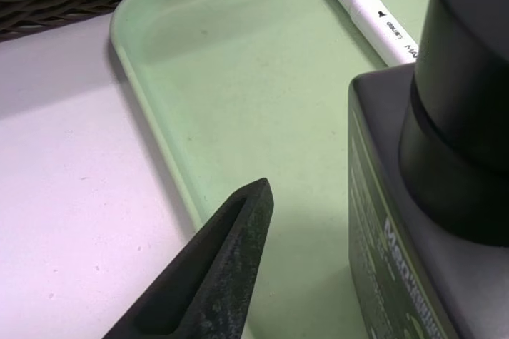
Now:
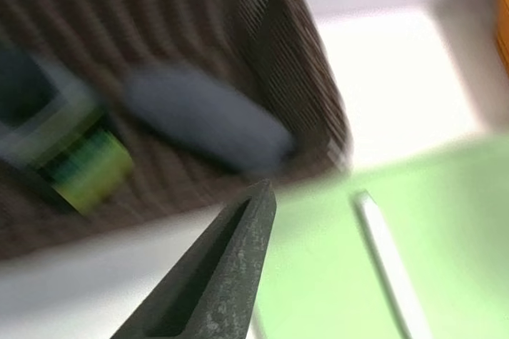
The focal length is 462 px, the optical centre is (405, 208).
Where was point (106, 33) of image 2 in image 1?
out of view
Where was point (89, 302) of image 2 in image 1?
out of view
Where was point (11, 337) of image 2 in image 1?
out of view
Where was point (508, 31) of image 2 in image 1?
out of view
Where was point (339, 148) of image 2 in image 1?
out of view
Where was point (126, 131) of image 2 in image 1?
out of view
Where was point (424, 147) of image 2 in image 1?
out of view
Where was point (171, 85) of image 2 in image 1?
out of view
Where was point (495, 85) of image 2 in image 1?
out of view
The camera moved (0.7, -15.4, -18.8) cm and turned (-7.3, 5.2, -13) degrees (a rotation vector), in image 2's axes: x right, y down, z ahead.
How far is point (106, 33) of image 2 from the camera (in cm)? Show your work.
In image 1: out of view, so can't triangulate
Estimated depth: about 35.1 cm
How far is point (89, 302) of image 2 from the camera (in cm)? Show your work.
In image 1: out of view, so can't triangulate
Estimated depth: about 33.8 cm
